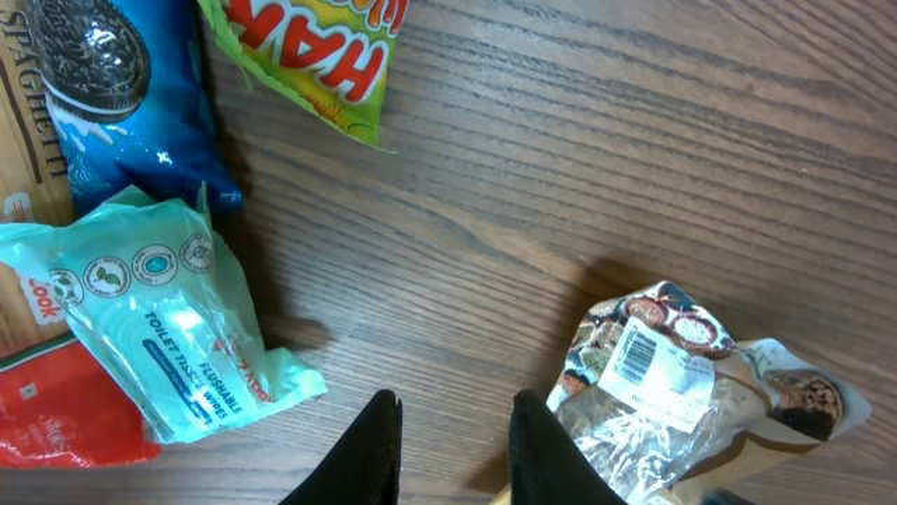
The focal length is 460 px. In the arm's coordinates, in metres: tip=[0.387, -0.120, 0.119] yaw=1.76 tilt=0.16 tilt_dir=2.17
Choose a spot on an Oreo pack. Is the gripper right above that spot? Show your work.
Oreo pack: at (129, 110)
Going straight down, the gripper lands at: (409, 221)
Gap right in the picture ~ -0.091 m
Gap up in the picture ~ 0.053 m
Picture right, in the arm's axes = (cos(yaw), sin(yaw)) = (cos(1.76), sin(1.76)) = (-0.188, 0.982)
Picture up, in the arm's axes = (-sin(yaw), cos(yaw)) = (-0.982, -0.188)
Move = gap right * picture right + gap up * picture up = -0.091 * (-0.188, 0.982) + 0.053 * (-0.982, -0.188) = (-0.035, -0.099) m
Target = tip + move = (0.387, -0.120) + (-0.035, -0.099) = (0.352, -0.219) m
Distance to move = sqrt((-0.035)**2 + (-0.099)**2) = 0.105 m
Lined up (within 0.02 m)? 0.105 >= 0.02, so no
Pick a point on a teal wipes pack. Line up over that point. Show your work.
Teal wipes pack: at (138, 265)
Going straight down, the gripper lands at: (409, 221)
Gap right in the picture ~ -0.095 m
Gap up in the picture ~ 0.003 m
Picture right, in the arm's axes = (cos(yaw), sin(yaw)) = (cos(1.76), sin(1.76)) = (-0.188, 0.982)
Picture up, in the arm's axes = (-sin(yaw), cos(yaw)) = (-0.982, -0.188)
Move = gap right * picture right + gap up * picture up = -0.095 * (-0.188, 0.982) + 0.003 * (-0.982, -0.188) = (0.015, -0.094) m
Target = tip + move = (0.387, -0.120) + (0.015, -0.094) = (0.402, -0.214) m
Distance to move = sqrt(0.015**2 + (-0.094)**2) = 0.095 m
Lined up before moving (within 0.02 m)? 0.095 >= 0.02, so no
